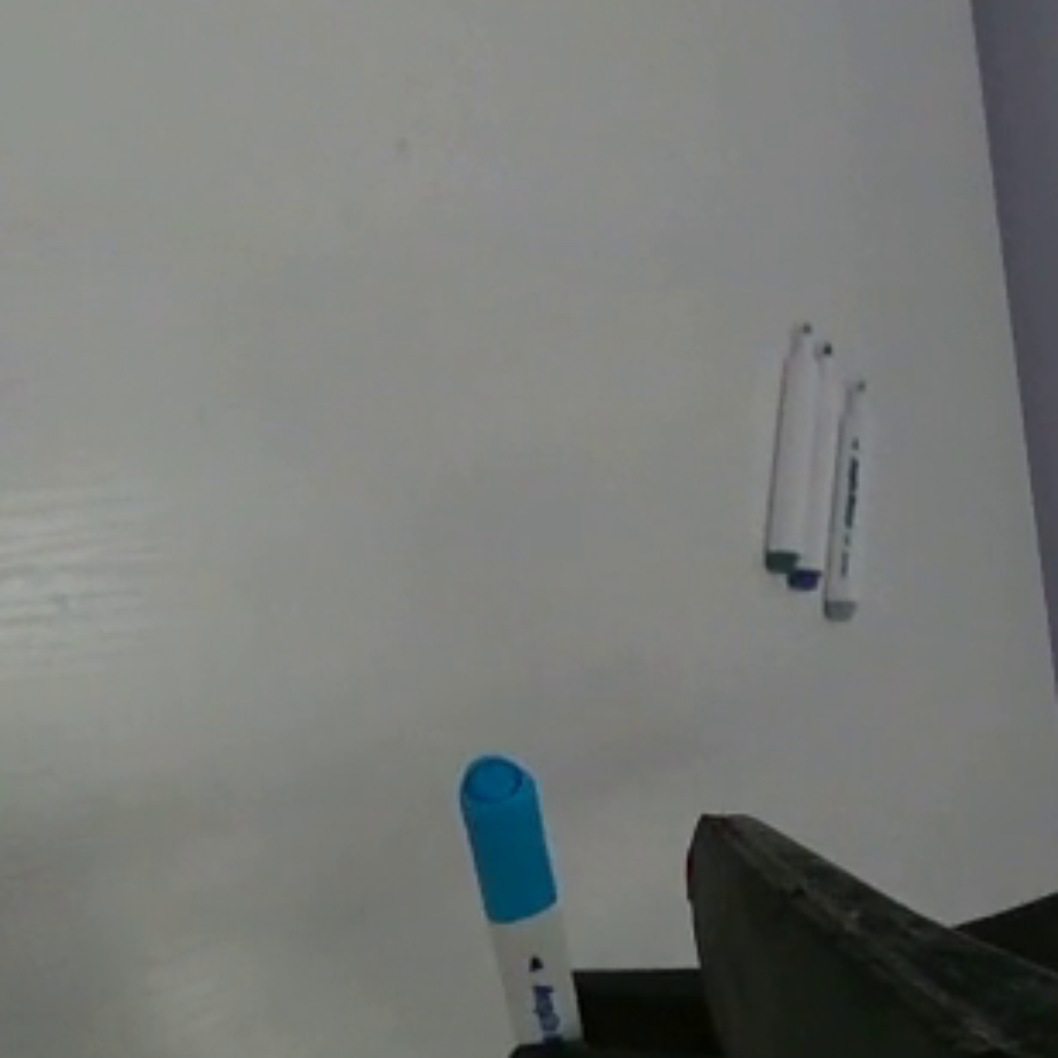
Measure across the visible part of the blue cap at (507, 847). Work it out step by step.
Real size ≈ 2.9 cm
Edge pixels: (490, 755), (521, 917)
Size in the image = √((521 − 490)² + (917 − 755)²) = 165 px
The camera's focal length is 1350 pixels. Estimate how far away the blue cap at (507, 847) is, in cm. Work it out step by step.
Distance from the camera = focal length × real size / size in the image = 1350 × 2.9 / 165 = 23.7 cm
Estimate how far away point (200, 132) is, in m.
0.362
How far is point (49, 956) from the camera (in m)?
0.318
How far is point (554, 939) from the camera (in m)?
0.239
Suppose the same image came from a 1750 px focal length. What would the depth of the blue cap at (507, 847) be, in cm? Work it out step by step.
Distance from the camera = focal length × real size / size in the image = 1750 × 2.9 / 165 = 30.8 cm
